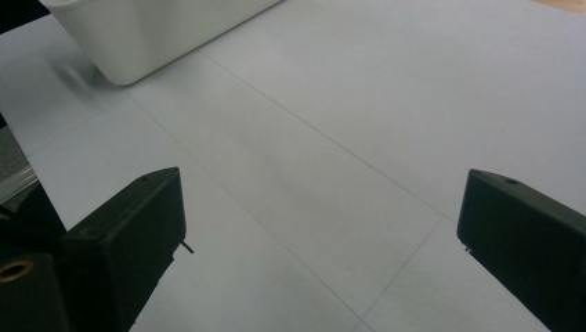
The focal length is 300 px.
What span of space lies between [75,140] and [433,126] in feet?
1.079

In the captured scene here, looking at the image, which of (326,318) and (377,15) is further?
(377,15)

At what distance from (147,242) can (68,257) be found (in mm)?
17

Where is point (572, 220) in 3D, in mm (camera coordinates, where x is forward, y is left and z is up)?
(67, -62, -12)

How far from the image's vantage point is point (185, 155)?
0.262 m

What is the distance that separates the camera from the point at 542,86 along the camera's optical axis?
268mm

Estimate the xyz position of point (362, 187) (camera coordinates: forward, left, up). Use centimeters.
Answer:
(22.9, -5.4, -1.7)

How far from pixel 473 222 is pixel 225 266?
6.36 inches

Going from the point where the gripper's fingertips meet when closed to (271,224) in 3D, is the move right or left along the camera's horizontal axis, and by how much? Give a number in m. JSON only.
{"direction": "left", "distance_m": 0.024}

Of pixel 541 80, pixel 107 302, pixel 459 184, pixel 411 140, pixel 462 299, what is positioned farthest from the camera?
pixel 541 80

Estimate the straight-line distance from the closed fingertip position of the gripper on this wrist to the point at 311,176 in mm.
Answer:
126

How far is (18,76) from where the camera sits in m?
0.349

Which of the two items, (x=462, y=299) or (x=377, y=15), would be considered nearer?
(x=462, y=299)

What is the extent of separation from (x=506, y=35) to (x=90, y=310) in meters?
0.400

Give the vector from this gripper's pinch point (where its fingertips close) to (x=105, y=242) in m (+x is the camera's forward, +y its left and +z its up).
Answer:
(-0.053, 0.046, -0.009)

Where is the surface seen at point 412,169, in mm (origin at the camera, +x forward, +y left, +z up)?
(234, -93, -3)

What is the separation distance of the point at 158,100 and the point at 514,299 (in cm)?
33.2

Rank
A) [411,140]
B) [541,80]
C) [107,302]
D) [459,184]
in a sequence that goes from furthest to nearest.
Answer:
[541,80] > [411,140] > [459,184] > [107,302]

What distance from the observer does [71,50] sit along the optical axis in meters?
0.371

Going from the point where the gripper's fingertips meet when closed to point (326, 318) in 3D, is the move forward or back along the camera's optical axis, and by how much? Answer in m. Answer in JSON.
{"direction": "forward", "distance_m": 0.070}

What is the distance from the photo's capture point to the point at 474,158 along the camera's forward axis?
0.233m

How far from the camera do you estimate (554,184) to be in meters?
0.215

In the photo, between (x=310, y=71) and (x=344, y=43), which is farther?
(x=344, y=43)

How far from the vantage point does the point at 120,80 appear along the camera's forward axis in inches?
12.16

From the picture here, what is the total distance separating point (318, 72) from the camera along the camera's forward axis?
306 mm

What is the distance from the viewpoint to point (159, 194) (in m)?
0.080

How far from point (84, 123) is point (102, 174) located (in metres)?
0.075
